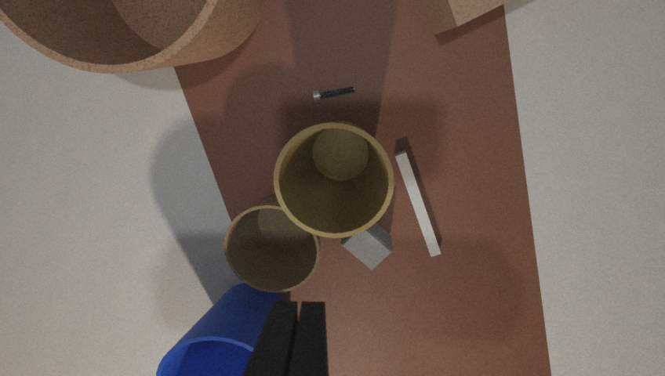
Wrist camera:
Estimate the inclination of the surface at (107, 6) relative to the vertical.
4°
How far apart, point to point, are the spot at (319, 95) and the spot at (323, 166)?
5.3 cm
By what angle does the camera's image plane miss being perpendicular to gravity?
19°
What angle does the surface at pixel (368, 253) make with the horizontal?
0°
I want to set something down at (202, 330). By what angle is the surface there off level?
81°
